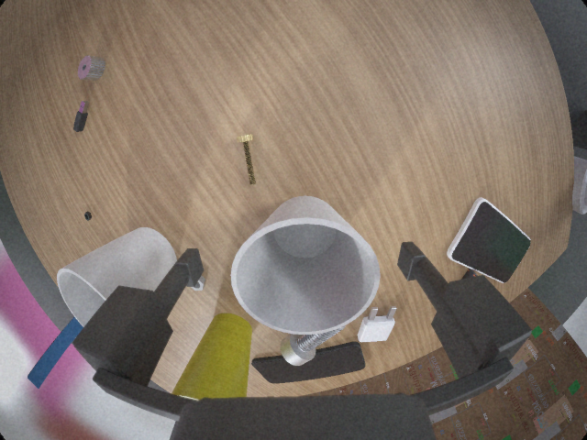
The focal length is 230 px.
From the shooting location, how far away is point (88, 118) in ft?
0.492

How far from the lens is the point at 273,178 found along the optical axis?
0.173 meters

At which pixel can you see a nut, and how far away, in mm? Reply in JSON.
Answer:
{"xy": [200, 285], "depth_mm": 209}

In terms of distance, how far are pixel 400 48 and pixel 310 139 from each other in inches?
4.25

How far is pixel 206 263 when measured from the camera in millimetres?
208

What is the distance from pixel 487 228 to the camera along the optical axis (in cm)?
17.2

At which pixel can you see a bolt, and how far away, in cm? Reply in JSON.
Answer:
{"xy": [249, 157], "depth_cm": 16.0}

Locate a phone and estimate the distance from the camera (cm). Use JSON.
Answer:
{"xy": [315, 368], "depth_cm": 26.1}

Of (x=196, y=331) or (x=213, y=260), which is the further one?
(x=196, y=331)

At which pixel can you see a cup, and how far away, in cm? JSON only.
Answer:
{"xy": [305, 269], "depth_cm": 18.2}

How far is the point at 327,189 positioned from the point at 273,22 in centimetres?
14.1

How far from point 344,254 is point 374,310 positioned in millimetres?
96

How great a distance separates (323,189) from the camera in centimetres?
17.5

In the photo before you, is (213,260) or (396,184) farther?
(213,260)

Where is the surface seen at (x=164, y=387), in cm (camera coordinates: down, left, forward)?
(39.3, 30.2, 36.5)

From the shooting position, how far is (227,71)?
0.141 m

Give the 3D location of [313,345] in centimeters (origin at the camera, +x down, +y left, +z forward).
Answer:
(13.1, -2.1, 21.0)

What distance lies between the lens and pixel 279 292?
15.6cm

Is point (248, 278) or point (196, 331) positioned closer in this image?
point (248, 278)

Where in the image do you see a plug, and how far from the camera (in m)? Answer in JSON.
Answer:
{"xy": [376, 325], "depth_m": 0.215}

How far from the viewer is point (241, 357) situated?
0.619ft

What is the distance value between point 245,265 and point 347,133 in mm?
118
